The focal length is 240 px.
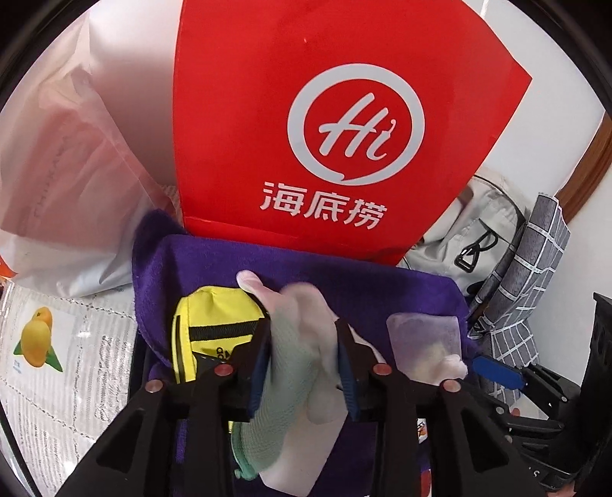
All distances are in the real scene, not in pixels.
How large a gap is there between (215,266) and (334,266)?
4.23 inches

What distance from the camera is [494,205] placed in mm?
189

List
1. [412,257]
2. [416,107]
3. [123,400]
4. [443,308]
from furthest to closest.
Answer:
[412,257] > [443,308] > [123,400] > [416,107]

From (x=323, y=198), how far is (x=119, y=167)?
155 millimetres

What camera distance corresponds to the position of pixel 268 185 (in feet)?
0.50

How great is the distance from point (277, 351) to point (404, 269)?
193 mm

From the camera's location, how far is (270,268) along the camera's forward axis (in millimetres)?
201

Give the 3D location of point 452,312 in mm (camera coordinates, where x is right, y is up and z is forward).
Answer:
(178, -55, 235)

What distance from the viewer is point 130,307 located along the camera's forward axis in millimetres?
168

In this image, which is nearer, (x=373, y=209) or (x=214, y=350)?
(x=214, y=350)

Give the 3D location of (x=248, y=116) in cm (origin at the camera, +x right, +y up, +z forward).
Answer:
(-3.0, 8.4, 11.1)

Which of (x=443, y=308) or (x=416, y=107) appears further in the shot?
(x=443, y=308)

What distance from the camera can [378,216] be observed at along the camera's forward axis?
0.18 m

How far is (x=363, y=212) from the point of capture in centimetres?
17.6

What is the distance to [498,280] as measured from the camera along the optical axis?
0.22 meters

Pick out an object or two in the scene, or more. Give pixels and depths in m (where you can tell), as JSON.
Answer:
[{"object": "purple terry towel", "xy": [344, 279], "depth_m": 0.223}, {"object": "mint-green knitted cuff", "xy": [291, 367], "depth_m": 0.095}, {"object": "white plastic bag", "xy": [65, 161]}]

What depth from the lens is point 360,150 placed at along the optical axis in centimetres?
13.1

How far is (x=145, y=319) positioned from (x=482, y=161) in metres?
0.28
